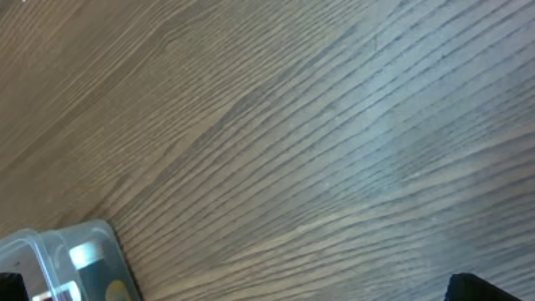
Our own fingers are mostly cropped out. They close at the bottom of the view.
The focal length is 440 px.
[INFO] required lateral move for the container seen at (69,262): Left.
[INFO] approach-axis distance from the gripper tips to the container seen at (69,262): 9.5 in.
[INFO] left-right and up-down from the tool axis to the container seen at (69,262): 5.8 in to the left / 7.8 in down.
